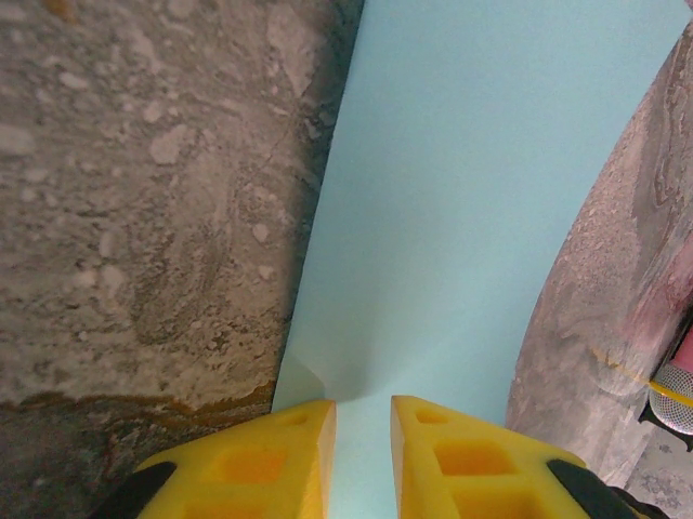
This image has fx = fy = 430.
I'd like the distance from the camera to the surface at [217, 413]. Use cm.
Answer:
7.3 cm
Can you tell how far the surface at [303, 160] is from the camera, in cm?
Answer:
6.5 cm
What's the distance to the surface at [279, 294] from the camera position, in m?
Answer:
0.072 m
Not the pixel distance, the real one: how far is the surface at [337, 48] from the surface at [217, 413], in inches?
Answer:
2.4 in
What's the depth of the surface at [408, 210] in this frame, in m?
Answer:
0.085 m
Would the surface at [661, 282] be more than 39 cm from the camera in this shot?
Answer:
no
